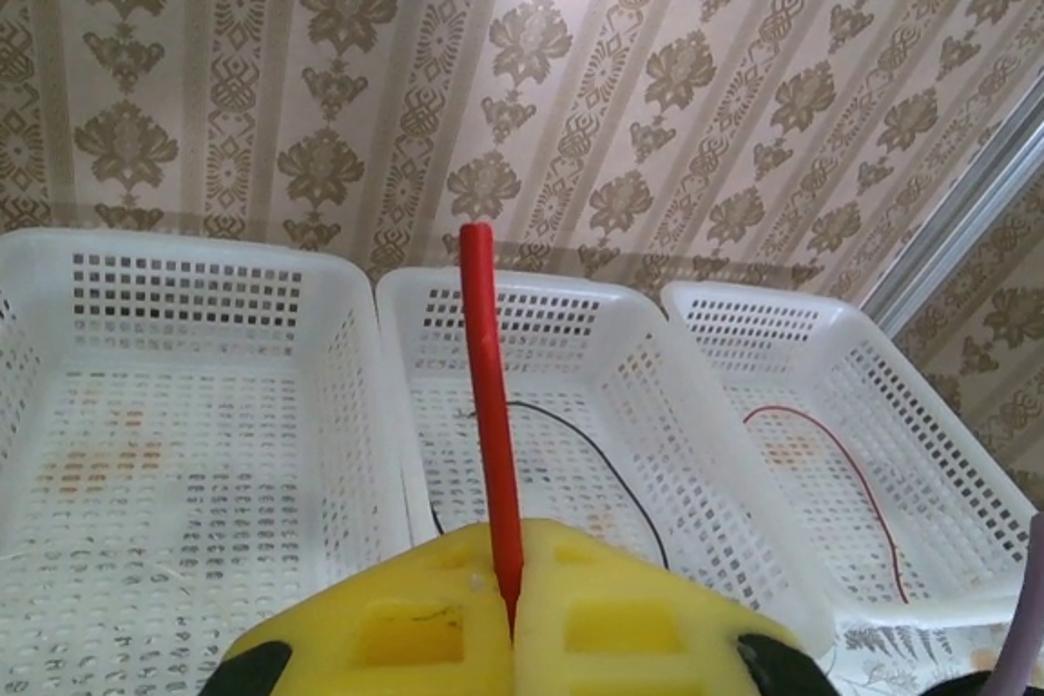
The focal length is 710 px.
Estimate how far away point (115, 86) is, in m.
0.49
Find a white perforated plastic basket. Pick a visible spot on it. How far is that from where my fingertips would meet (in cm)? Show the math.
Where the fingertips would meet: pixel (514, 558), depth ≈ 9.4 cm
White perforated plastic basket: pixel (811, 354), depth ≈ 78.4 cm
Forward = object depth - fingertip depth = 78.4 - 9.4 = 69.0 cm
Right of the fingertips ≈ 34.4 cm
Down from the fingertips ≈ 2.6 cm
Total distance = √(forward² + right² + down²) = √(69.0² + 34.4² + 2.6²) = 77.1 cm
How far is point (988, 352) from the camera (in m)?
0.78
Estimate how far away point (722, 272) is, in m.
0.79
